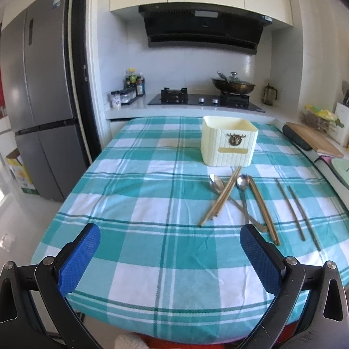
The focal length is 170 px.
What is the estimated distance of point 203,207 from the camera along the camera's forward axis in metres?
0.367

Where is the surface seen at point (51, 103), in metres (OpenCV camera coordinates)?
(-0.782, -0.464, 0.772)

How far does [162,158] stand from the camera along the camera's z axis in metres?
0.539

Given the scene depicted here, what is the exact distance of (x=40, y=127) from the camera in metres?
0.877

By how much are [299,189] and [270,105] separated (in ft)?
3.549

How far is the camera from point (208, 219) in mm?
341

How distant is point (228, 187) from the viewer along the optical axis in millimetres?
409

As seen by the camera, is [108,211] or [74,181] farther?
[74,181]

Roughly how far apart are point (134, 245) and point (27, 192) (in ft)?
6.601

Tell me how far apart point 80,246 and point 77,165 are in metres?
1.161

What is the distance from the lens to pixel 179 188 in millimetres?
420

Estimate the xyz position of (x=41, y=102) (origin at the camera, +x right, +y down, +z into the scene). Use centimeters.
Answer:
(-88.0, -49.0, 76.4)

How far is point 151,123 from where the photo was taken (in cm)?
82.0

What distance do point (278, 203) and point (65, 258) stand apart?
447 mm

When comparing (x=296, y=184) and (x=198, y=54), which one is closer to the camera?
(x=296, y=184)

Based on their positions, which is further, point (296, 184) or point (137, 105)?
point (137, 105)

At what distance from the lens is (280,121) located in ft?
2.534
